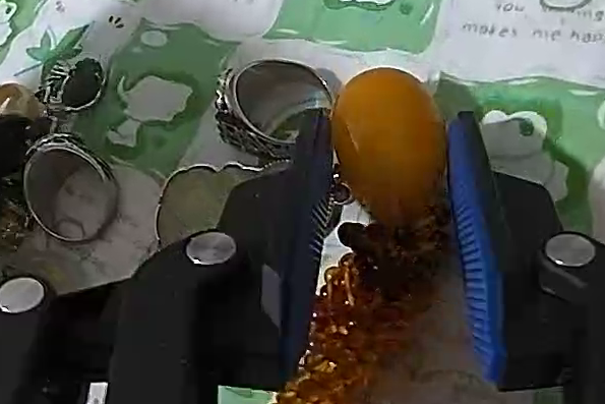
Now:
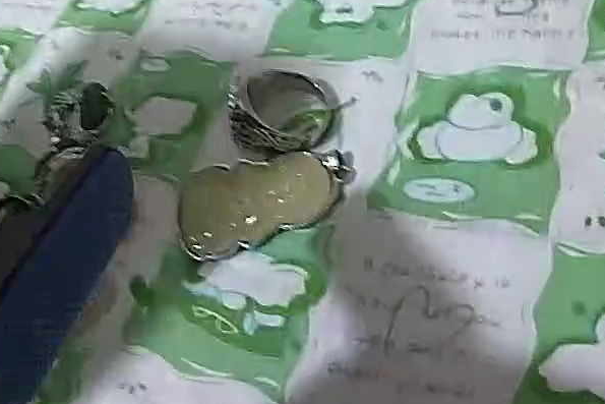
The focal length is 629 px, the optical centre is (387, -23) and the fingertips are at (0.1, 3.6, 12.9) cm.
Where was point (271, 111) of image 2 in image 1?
[264, 109]
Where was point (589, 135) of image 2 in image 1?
out of view
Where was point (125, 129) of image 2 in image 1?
[116, 111]
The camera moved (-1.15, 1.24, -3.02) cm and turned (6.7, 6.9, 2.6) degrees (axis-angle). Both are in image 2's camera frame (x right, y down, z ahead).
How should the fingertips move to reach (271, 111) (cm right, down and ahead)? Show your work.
Match in image 1: (264, 109)
Lens distortion: small
With the camera's turn undone = (264, 109) rotated by (-6.7, -6.9, -2.6) degrees = (186, 201)
Disparity in y = 201 - 111 = 90 px
Pixels from centre = 201 - (-23) = 224 px
Depth = (focal length * move down - pixels from centre * move ahead) / disparity = (629 * 1.24 - 224 * (-3.02)) / 90 = (779.96 - (-676.48)) / 90 = 1456.44 / 90 = 16.2 cm
Right of the camera: about -3.1 cm
Down from the camera: about 3.6 cm
From the fingertips = (right, down, depth) - fingertips = (-3.1, 3.6, 16.2) - (0.1, 3.6, 12.9) = (-3.2, 0.0, 3.3) cm
Would the fingertips close on that exact spot? no
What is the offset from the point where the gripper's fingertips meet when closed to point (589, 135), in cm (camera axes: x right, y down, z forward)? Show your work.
Match in image 1: out of view, so can't triangulate
Depth by eye: about 14.2 cm
Right of the camera: about 4.8 cm
Down from the camera: about 3.8 cm
From the fingertips = (right, down, depth) - fingertips = (4.8, 3.8, 14.2) - (0.1, 3.6, 12.9) = (4.7, 0.2, 1.3) cm
Would the fingertips close on that exact spot? maybe
